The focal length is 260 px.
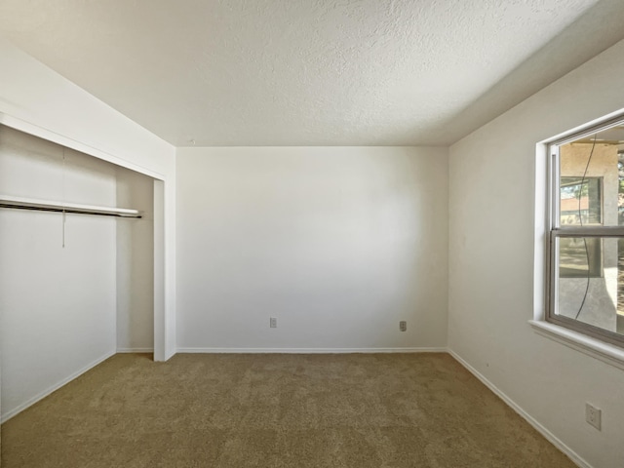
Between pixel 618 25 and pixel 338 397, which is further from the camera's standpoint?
pixel 338 397

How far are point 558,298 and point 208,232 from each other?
339 centimetres

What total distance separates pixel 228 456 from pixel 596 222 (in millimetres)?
2821

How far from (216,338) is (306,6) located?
3276 mm

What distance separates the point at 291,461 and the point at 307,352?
1.54 meters

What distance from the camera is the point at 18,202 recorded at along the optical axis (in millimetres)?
1946

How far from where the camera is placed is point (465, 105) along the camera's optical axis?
2.19m

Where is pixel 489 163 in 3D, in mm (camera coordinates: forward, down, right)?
(2520, -674, 1696)

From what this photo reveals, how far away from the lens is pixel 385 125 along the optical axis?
2607 millimetres

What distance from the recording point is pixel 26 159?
221 cm

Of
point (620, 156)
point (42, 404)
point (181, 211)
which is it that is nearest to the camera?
point (620, 156)

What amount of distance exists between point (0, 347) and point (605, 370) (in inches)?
162

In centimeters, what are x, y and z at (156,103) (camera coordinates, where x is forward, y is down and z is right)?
(215, -106, -126)

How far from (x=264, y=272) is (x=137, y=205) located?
5.61 ft

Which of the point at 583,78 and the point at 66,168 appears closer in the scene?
the point at 583,78

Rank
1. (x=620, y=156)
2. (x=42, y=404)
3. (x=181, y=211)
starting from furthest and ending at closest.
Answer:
(x=181, y=211) → (x=42, y=404) → (x=620, y=156)

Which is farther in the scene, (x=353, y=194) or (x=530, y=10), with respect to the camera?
(x=353, y=194)

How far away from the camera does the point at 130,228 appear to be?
3.17 m

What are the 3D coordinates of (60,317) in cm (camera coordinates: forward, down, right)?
(249, 79, -237)

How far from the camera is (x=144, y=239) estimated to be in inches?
124

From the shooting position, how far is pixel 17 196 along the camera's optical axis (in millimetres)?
2125

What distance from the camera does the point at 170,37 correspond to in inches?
55.1

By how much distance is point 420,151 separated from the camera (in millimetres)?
3248
